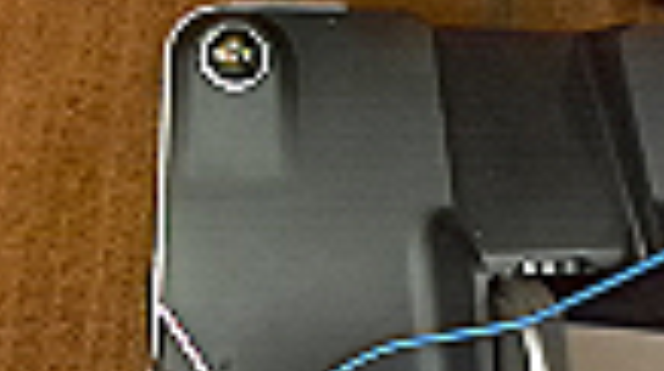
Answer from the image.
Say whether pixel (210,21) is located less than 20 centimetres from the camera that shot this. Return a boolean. False
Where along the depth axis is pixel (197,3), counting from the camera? Its depth is about 74.3 centimetres.
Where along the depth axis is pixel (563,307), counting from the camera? Pixel (563,307) sits about 32.5 centimetres away.
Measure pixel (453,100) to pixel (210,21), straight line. 22.7 centimetres
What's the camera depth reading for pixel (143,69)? Around 72.6 centimetres.
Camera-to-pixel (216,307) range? 41.3 centimetres.
